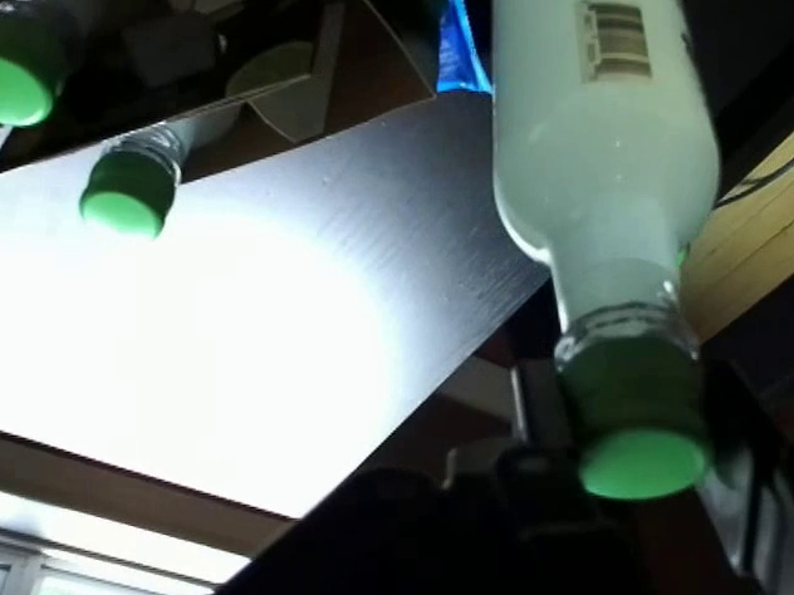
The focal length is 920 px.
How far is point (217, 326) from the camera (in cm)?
56.4
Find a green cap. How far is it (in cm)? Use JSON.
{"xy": [13, 60], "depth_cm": 23.8}
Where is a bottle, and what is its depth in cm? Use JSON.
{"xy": [604, 180], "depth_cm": 18.5}
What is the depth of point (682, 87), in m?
0.200
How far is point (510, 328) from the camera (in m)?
0.588
